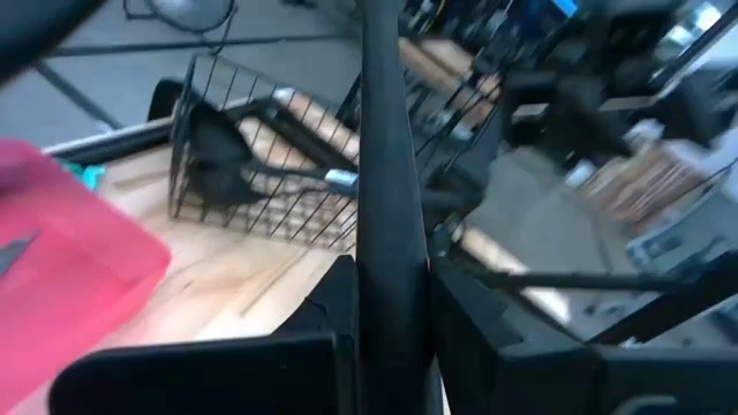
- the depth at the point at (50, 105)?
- 60.4 inches
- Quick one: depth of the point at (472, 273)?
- 25.6 inches
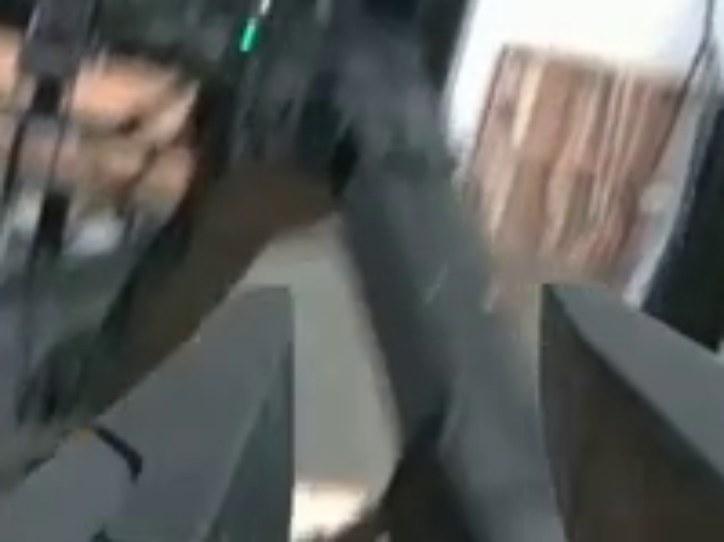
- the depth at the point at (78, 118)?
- 82.7 inches
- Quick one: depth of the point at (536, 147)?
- 204.5 inches
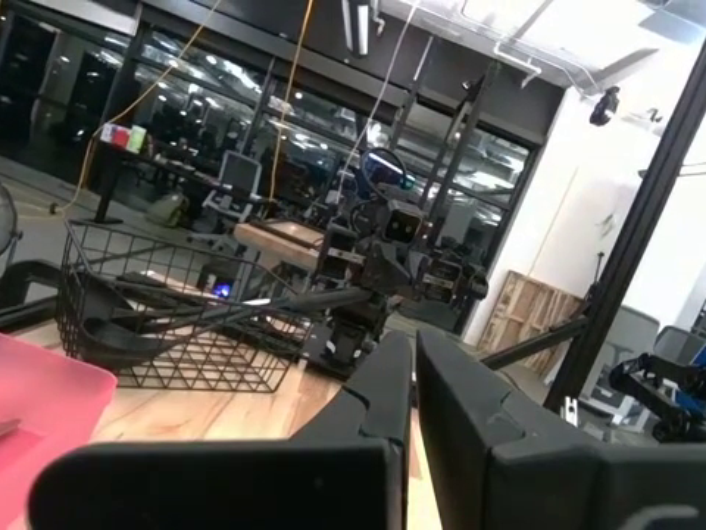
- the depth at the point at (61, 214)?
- 167.2 inches
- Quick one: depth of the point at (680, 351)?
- 134.3 inches
